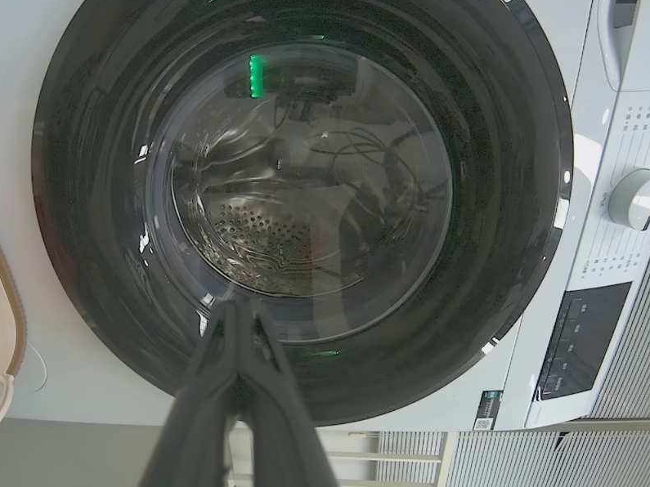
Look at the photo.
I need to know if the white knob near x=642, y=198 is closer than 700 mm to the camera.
yes

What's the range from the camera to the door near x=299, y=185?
369 mm

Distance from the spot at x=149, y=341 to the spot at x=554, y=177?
370 mm

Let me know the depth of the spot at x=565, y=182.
323 mm

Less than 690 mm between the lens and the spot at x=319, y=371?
yes

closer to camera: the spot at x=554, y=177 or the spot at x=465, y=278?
the spot at x=554, y=177

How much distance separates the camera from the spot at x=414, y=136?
346 mm

